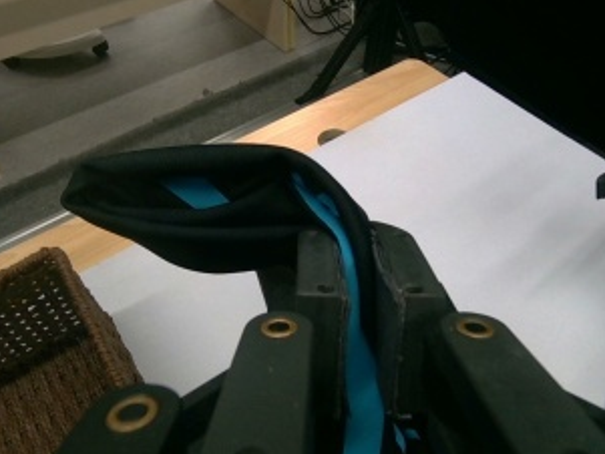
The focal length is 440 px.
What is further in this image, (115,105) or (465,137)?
(115,105)

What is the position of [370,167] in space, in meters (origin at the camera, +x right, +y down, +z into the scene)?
(0.088, -0.076, 0.559)

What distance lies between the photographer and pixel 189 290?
1.468 feet

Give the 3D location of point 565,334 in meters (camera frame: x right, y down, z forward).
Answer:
(0.260, 0.106, 0.423)

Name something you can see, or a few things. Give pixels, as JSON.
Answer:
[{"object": "blue strip", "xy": [354, 294]}]

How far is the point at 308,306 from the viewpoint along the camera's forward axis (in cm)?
7.8

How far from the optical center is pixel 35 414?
0.365 metres

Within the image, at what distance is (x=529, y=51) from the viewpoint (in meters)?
1.088

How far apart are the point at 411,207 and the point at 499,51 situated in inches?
37.08

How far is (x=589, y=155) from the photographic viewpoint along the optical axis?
581 millimetres

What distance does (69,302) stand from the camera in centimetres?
38.1

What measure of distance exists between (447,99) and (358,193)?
0.241 meters

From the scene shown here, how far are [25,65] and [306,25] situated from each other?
44.46 inches

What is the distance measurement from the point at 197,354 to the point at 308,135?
1.144 feet

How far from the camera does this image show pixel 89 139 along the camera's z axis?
1.476 m

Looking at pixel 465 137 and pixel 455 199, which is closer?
pixel 455 199

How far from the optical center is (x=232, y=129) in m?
1.520

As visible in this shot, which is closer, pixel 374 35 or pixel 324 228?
pixel 324 228
